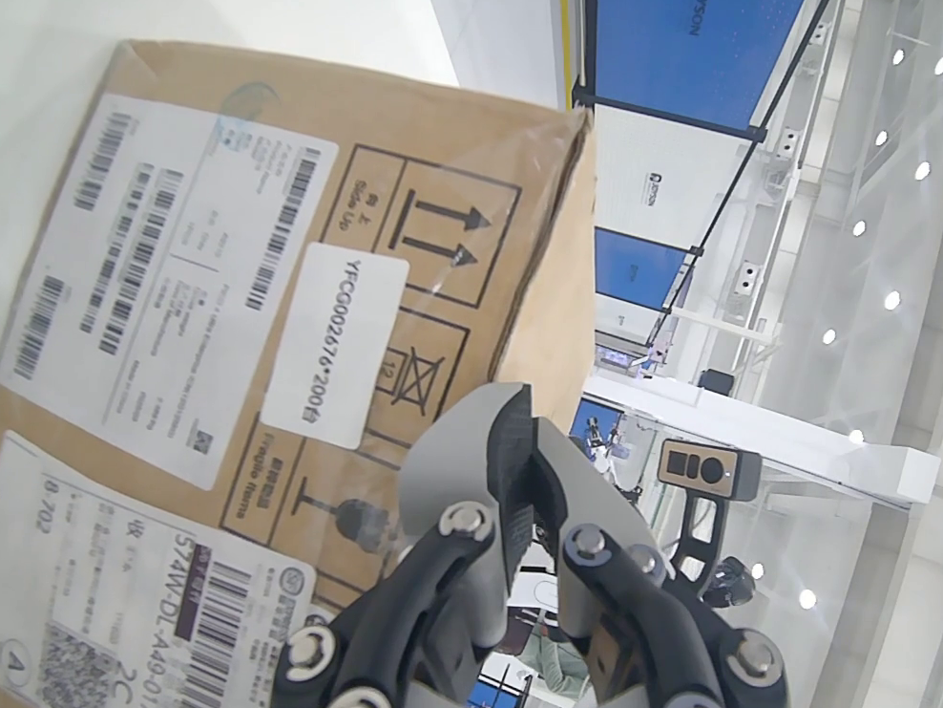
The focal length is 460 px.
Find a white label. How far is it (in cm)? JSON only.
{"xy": [175, 234], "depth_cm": 12.3}
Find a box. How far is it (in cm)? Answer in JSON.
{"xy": [277, 263], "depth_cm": 11.8}
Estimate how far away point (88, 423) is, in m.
0.12
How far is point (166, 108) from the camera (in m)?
0.13
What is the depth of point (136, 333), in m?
0.12
